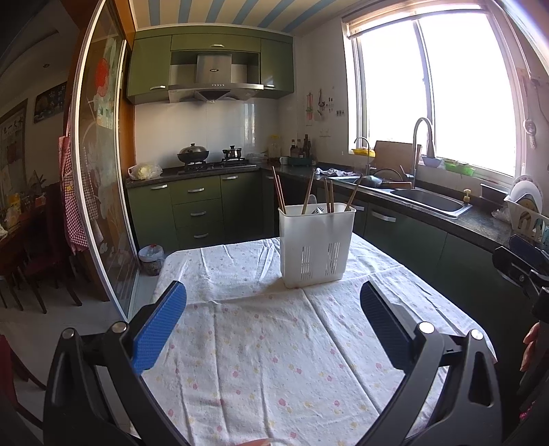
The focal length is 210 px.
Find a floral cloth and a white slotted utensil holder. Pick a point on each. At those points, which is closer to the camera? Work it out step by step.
Floral cloth: at (260, 357), depth: about 26.3 cm
White slotted utensil holder: at (316, 243), depth: about 38.8 cm
Comparison: 26.3 < 38.8
Answer: floral cloth
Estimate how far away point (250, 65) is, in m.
1.926
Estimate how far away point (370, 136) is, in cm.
152.8
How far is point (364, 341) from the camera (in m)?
0.275
